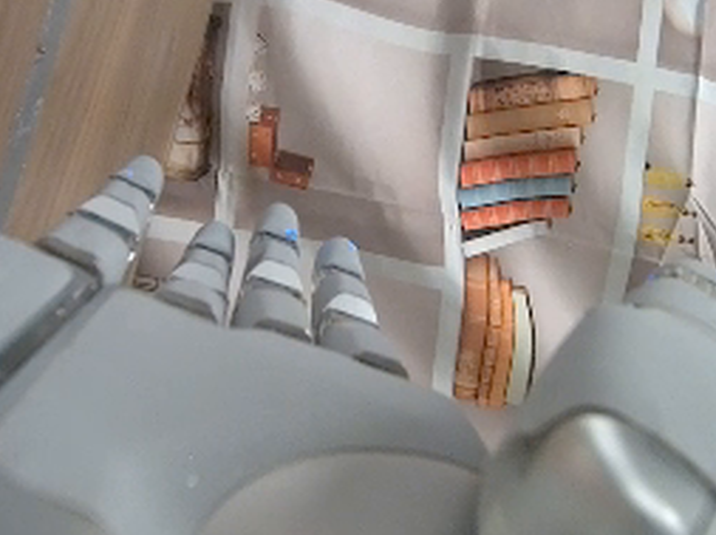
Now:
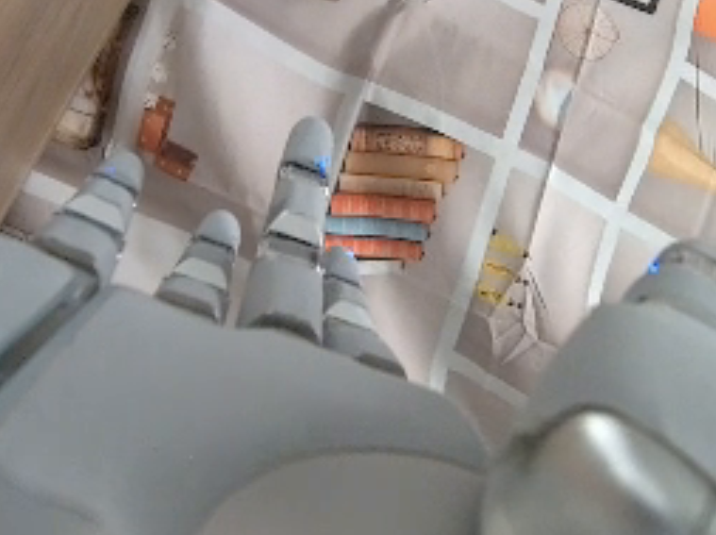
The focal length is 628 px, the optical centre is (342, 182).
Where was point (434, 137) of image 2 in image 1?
[560, 78]
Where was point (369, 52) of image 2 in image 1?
[468, 3]
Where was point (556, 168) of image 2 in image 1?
[704, 80]
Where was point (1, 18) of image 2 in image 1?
[111, 69]
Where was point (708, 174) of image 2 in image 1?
out of view
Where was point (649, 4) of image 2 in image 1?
out of view
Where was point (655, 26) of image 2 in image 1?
out of view
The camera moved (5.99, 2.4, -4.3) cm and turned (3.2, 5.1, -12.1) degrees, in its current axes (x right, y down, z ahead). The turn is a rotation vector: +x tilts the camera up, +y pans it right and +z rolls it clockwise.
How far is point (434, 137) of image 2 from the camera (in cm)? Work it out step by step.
Match in image 1: (560, 78)
Lens distortion: small, but non-square pixels can throw off triangulation
Depth by eye ≈ 59.5 cm
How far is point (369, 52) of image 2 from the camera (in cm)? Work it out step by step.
Match in image 1: (468, 3)
Lens distortion: small, but non-square pixels can throw off triangulation
Depth by eye ≈ 60.8 cm
